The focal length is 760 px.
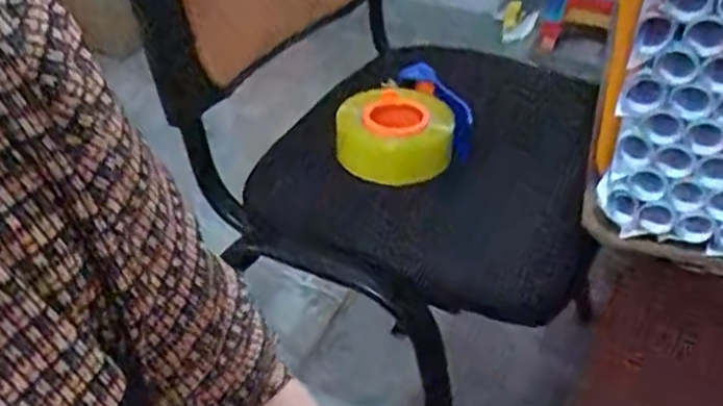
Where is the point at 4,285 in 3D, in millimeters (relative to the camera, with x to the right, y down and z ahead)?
(-104, 24, 220)

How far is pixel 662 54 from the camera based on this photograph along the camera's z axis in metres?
0.546

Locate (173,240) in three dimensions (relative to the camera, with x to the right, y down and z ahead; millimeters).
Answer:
(-75, 15, 301)

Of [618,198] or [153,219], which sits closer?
[153,219]

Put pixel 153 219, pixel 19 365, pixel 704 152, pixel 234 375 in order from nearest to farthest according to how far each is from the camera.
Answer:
pixel 19 365 → pixel 153 219 → pixel 234 375 → pixel 704 152

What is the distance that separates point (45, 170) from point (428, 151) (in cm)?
64.2

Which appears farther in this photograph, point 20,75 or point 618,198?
point 618,198

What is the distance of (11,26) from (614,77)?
0.539 metres

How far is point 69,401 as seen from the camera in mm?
236

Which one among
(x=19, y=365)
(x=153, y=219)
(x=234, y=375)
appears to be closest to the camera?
(x=19, y=365)

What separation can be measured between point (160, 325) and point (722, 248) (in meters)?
0.466

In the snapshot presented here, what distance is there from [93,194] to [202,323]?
0.090 meters

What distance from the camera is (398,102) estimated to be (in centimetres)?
89.6

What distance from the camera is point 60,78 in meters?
0.235

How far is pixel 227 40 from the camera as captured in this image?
893mm

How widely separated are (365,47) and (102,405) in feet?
2.450

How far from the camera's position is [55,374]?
232mm

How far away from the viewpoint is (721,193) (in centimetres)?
56.7

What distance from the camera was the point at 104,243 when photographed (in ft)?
0.824

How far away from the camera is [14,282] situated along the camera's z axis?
22.1 centimetres

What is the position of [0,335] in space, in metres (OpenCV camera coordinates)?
(-0.105, 0.039, 0.220)
